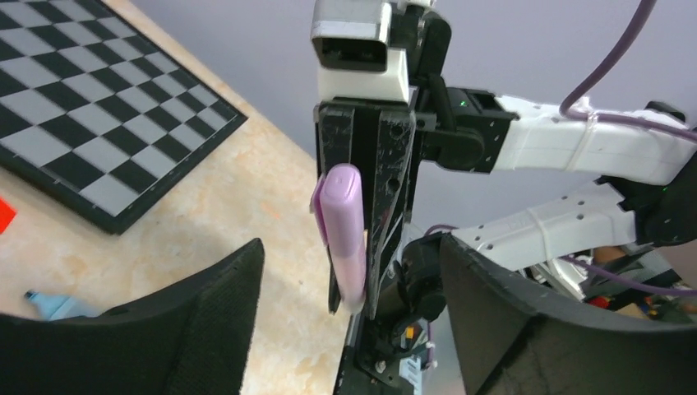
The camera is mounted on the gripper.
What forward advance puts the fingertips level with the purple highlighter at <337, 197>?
It's 9 mm.
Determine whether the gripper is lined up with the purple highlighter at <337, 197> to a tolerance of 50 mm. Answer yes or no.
yes
